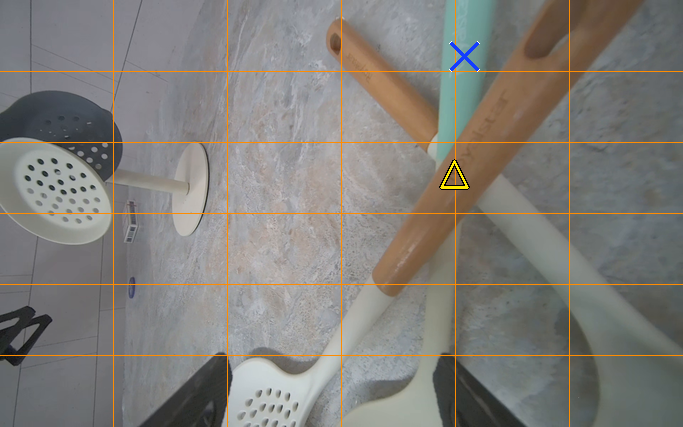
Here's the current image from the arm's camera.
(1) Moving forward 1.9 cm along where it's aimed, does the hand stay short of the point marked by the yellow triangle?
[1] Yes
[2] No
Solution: [1] Yes
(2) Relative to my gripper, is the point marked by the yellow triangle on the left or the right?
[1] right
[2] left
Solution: [1] right
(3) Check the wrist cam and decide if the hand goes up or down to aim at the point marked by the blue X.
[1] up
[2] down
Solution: [1] up
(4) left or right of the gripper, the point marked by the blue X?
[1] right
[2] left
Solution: [1] right
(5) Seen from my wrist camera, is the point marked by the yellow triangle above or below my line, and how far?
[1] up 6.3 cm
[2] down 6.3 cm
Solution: [1] up 6.3 cm
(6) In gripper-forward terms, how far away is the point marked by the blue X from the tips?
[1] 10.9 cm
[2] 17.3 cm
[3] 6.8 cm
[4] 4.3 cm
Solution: [3] 6.8 cm
